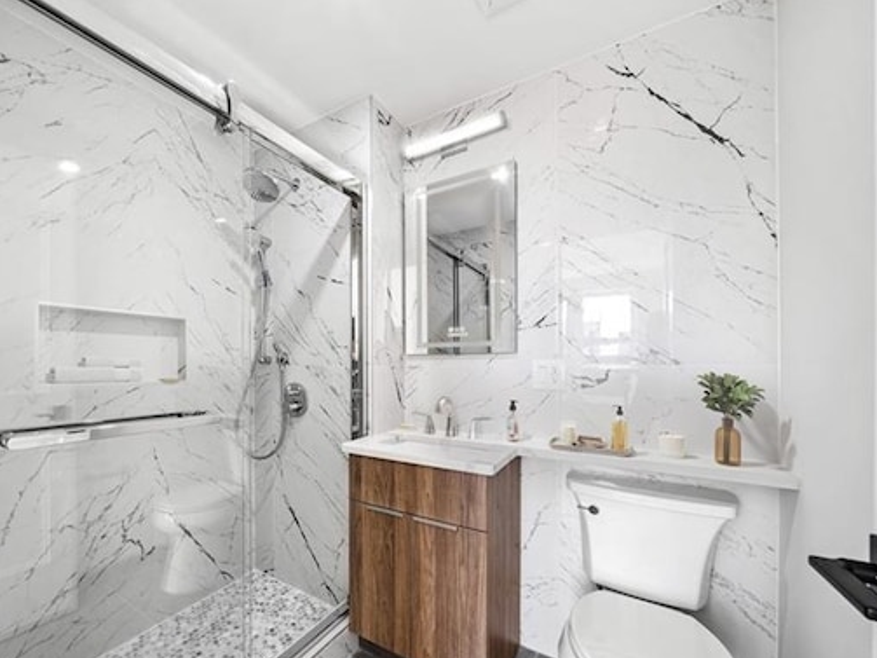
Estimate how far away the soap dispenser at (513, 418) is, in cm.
150.8
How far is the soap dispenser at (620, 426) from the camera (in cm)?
130.7
